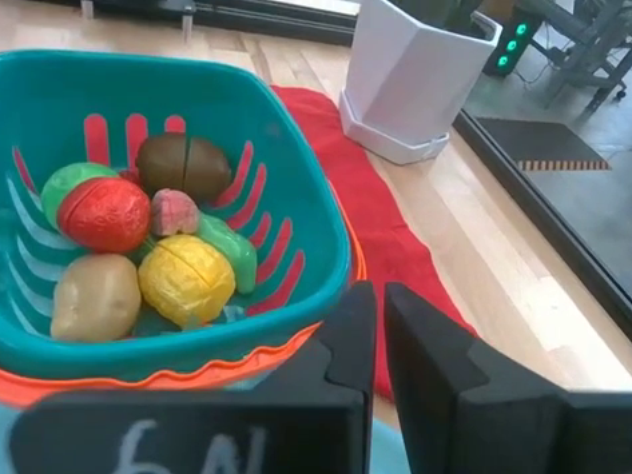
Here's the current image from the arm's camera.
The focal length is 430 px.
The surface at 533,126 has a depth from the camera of 302.2 centimeters.
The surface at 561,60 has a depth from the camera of 334.6 centimeters.
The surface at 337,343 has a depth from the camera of 7.2 centimeters.
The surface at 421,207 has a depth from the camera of 42.2 centimeters.
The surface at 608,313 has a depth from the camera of 38.6 centimeters.
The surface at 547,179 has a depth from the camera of 261.7 centimeters.
